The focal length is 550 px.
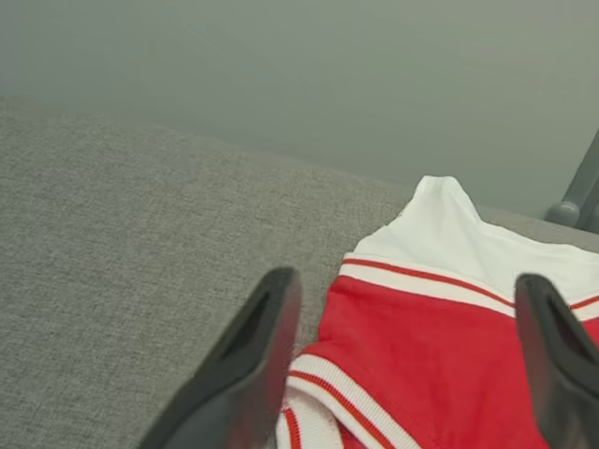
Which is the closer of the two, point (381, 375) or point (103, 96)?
point (381, 375)

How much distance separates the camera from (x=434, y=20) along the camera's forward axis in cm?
57.6

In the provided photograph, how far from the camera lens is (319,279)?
25.8 cm

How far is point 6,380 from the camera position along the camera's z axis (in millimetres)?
194

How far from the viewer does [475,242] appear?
289mm

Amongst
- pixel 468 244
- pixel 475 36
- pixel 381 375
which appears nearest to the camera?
pixel 381 375

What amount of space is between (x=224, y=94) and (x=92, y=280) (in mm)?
453

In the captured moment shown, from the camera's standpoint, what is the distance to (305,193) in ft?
1.046

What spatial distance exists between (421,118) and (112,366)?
51.3 centimetres

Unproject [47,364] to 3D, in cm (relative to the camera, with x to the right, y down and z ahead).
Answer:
(-8.6, 4.9, 20.1)

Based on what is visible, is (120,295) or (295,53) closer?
(120,295)

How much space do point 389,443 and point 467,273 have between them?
111mm

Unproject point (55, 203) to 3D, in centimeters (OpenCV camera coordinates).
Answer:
(-11.1, -0.9, 27.5)

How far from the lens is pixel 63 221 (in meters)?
0.266

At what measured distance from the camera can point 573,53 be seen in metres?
0.572

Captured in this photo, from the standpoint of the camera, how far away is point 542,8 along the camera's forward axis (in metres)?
0.553

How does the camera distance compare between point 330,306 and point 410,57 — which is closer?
point 330,306

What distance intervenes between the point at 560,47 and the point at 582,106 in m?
0.078

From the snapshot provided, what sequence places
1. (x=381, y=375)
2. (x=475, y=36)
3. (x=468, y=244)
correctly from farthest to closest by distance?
(x=475, y=36) → (x=468, y=244) → (x=381, y=375)

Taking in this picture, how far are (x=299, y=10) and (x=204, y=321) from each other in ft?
1.484

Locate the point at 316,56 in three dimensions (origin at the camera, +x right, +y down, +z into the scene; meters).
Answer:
(0.021, -0.183, 0.617)

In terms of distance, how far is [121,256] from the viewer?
0.251 meters

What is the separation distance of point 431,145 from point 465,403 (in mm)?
495
